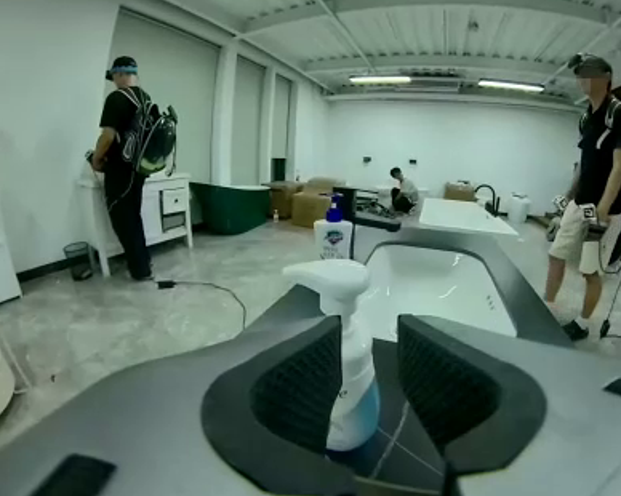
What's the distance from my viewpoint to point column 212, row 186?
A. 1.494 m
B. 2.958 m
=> B. 2.958 m
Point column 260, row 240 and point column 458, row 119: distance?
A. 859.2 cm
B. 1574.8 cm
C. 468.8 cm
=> C. 468.8 cm
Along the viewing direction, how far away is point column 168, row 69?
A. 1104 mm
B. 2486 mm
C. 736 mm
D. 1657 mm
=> B. 2486 mm
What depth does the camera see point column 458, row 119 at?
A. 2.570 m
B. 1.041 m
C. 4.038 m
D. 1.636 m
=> C. 4.038 m
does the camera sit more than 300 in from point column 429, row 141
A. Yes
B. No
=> B. No
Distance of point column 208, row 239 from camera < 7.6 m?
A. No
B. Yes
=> B. Yes
